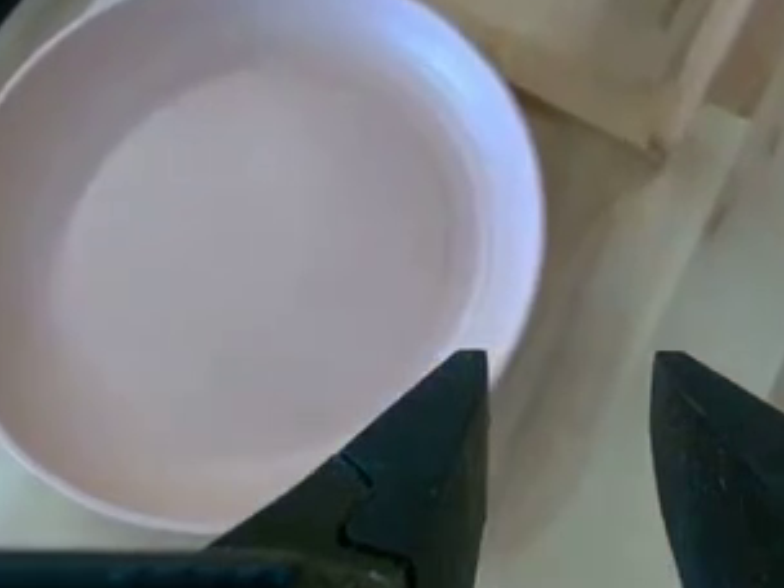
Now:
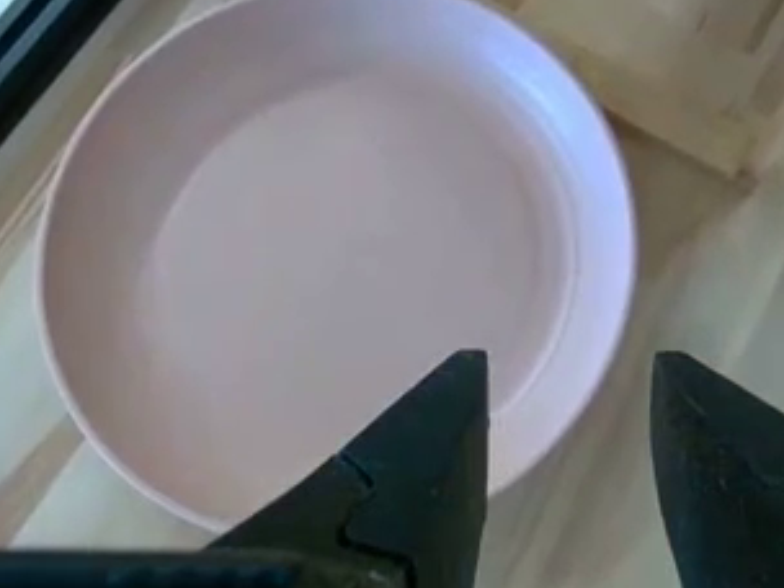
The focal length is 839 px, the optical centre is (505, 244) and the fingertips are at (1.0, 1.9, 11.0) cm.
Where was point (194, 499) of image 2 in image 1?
[109, 493]
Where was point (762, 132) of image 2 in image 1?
[668, 100]
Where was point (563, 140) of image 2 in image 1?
[475, 120]
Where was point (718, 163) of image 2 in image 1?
[628, 135]
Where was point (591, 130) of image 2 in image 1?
[502, 109]
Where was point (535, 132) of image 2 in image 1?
[448, 113]
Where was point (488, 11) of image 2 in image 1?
out of view
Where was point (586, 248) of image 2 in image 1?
[499, 226]
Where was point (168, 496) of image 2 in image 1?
[83, 491]
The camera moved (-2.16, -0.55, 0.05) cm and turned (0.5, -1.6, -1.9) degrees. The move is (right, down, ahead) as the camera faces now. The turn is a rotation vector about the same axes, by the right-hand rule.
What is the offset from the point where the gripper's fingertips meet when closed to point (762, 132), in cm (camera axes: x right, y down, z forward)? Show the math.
Match in image 1: (668, 100)
Lens distortion: small
Without the rotation = (668, 100) rotated by (-0.5, 1.6, 1.9) degrees = (697, 113)
Parallax in x = 697 − 762 = -65 px
Pixels from centre = 697 − 505 = 192 px
Depth = (focal length × move right − pixels from centre × move ahead) ÷ parallax = (839 × (-2.16) − 192 × 0.05) ÷ (-65) = (-1812.24 − 9.6) ÷ (-65) = -1821.84 ÷ (-65) = 28.0 cm
Right of the camera = (x − centre x) × depth ÷ focal length = (762 − 505) × 28.0 ÷ 839 = 8.6 cm
Down from the camera = (y − centre y) × depth ÷ focal length = (132 − 244) × 28.0 ÷ 839 = -3.7 cm
Offset = (right, down, depth) − fingertips = (8.6, -3.7, 28.0) − (1.0, 1.9, 11.0) = (7.6, -5.6, 17.0) cm
Between the fingers? no
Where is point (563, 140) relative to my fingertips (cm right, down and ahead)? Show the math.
Match in image 1: (475, 120)
Lens distortion: small
Without the rotation = (475, 120) rotated by (-0.5, 1.6, 1.9) degrees = (502, 127)
Parallax in x = 502 − 563 = -61 px
Pixels from centre = 502 − 505 = -3 px
Depth = (focal length × move right − pixels from centre × move ahead) ÷ parallax = (839 × (-2.16) − (-3) × 0.05) ÷ (-61) = (-1812.24 − (-0.15)) ÷ (-61) = -1812.09 ÷ (-61) = 29.7 cm
Right of the camera = (x − centre x) × depth ÷ focal length = (563 − 505) × 29.7 ÷ 839 = 2.1 cm
Down from the camera = (y − centre y) × depth ÷ focal length = (140 − 244) × 29.7 ÷ 839 = -3.7 cm
Offset = (right, down, depth) − fingertips = (2.1, -3.7, 29.7) − (1.0, 1.9, 11.0) = (1.1, -5.6, 18.7) cm
Between the fingers? no
